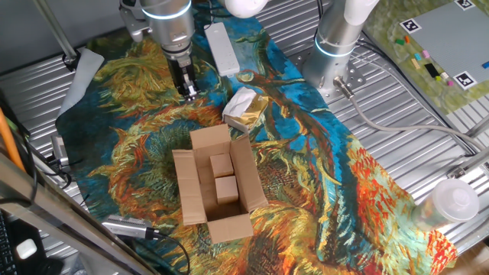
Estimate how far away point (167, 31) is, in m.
0.72
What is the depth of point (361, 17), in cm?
95.1
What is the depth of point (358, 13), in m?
0.93
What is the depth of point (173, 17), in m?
0.70
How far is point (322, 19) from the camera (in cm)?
102.8
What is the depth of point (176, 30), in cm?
72.2
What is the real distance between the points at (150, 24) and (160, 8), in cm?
5.5
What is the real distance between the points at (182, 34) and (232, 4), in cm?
15.8
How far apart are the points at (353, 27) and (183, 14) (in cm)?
51.0
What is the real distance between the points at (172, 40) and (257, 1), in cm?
20.5
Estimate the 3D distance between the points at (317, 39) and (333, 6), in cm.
14.1
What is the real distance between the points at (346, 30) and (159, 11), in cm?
54.8
